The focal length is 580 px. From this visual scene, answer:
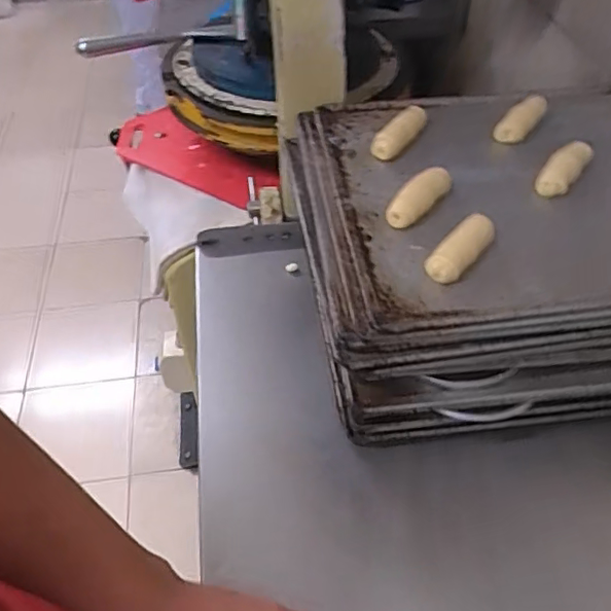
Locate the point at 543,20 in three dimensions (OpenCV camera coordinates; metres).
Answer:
(0.461, -0.553, 1.120)

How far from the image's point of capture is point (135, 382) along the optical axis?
1.63 metres

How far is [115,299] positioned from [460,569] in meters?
1.54

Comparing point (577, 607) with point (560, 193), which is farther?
point (560, 193)

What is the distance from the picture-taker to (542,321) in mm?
472

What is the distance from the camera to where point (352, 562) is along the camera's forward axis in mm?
507

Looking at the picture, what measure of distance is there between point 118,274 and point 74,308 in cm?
17.6

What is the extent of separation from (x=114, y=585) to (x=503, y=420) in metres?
0.37

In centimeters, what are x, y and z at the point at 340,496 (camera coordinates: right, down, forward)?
(3.3, 18.0, 54.5)

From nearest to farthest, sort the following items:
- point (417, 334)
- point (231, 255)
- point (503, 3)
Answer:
point (417, 334), point (231, 255), point (503, 3)

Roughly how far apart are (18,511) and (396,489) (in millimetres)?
338

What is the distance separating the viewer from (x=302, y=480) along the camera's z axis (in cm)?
55.1

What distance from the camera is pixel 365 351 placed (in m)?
0.47

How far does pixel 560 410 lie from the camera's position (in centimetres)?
57.0

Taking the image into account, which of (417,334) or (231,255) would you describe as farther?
(231,255)

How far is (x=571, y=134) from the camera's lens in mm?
635

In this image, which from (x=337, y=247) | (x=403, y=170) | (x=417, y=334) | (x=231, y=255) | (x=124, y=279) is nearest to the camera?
(x=417, y=334)

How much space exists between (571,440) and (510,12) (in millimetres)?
929

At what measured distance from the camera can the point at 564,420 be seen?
583 mm

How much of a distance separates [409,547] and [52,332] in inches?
65.23

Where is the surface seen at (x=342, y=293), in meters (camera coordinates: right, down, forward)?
(0.031, -0.010, 0.494)

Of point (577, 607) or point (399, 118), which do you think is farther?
point (399, 118)

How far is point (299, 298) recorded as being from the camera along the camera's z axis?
72.0 cm
